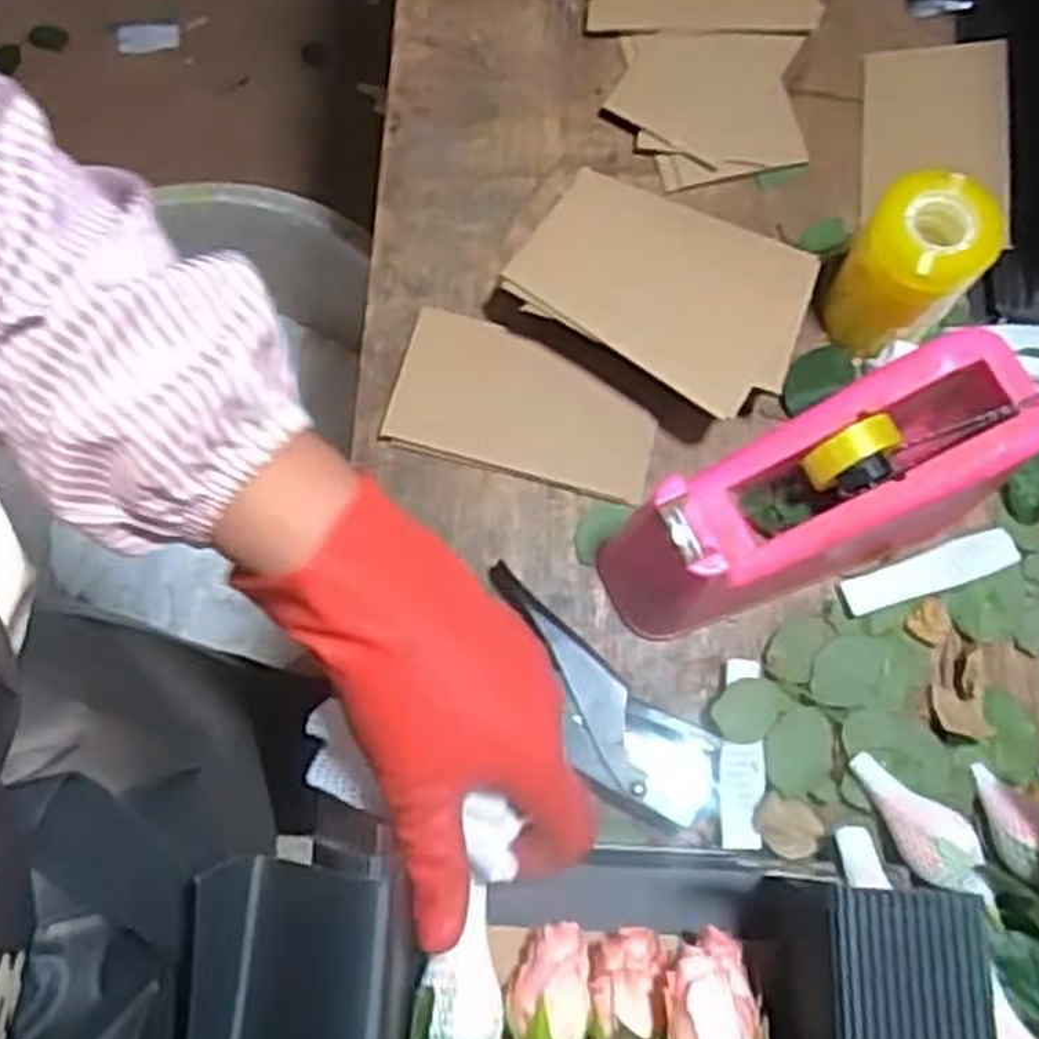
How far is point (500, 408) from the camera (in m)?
0.58
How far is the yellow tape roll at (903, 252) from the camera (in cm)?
55.4
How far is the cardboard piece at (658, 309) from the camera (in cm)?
55.9
